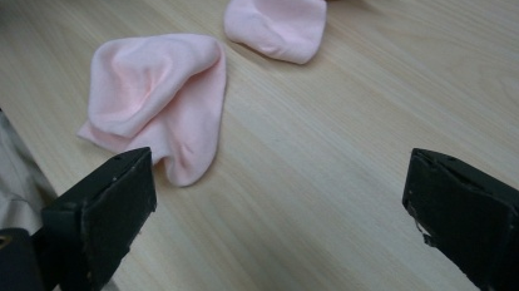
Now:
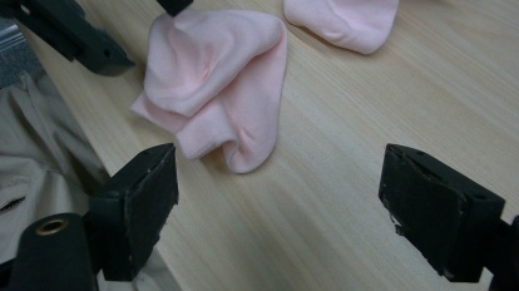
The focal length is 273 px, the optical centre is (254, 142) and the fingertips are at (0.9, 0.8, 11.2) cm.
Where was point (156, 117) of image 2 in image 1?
[101, 140]
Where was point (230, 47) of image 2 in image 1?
[168, 68]
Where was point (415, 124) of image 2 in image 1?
[348, 126]
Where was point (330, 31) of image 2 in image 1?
[265, 46]
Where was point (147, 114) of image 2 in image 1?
[93, 138]
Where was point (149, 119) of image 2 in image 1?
[96, 143]
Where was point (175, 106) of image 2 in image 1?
[115, 128]
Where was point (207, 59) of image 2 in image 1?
[148, 82]
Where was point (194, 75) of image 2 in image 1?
[137, 98]
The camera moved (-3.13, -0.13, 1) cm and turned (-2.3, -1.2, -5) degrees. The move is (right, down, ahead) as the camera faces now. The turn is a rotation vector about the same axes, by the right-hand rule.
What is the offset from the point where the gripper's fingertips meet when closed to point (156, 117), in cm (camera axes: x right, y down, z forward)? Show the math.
In image 1: (101, 140)
Lens distortion: small
Without the rotation = (101, 140) rotated by (2.3, 1.2, 5) degrees = (109, 116)
Shift in x = 109 - 156 = -47 px
Pixels from centre = 109 - 254 = -145 px
Depth = (focal length * move right - pixels from centre * move ahead) / shift = (273 * (-3.13) - (-145) * 1) / (-47) = (-854.49 - (-145)) / (-47) = -709.49 / (-47) = 15.1 cm
Right of the camera = (x - centre x) * depth / focal length = (156 - 254) * 15.1 / 273 = -5.4 cm
Down from the camera = (y - centre y) * depth / focal length = (117 - 142) * 15.1 / 273 = -1.4 cm
Offset = (right, down, depth) - fingertips = (-5.4, -1.4, 15.1) - (0.9, 0.8, 11.2) = (-6.3, -2.2, 3.9) cm
Would the fingertips close on that exact spot? no
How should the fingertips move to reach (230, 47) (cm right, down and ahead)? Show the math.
In image 1: (168, 68)
Lens distortion: small
Without the rotation = (168, 68) rotated by (2.3, 1.2, 5) degrees = (181, 50)
Shift in x = 181 - 230 = -49 px
Pixels from centre = 181 - 254 = -73 px
Depth = (focal length * move right - pixels from centre * move ahead) / shift = (273 * (-3.13) - (-73) * 1) / (-49) = (-854.49 - (-73)) / (-49) = -781.49 / (-49) = 15.9 cm
Right of the camera = (x - centre x) * depth / focal length = (230 - 254) * 15.9 / 273 = -1.4 cm
Down from the camera = (y - centre y) * depth / focal length = (47 - 142) * 15.9 / 273 = -5.5 cm
Offset = (right, down, depth) - fingertips = (-1.4, -5.5, 15.9) - (0.9, 0.8, 11.2) = (-2.3, -6.3, 4.7) cm
Would the fingertips close on that exact spot? no
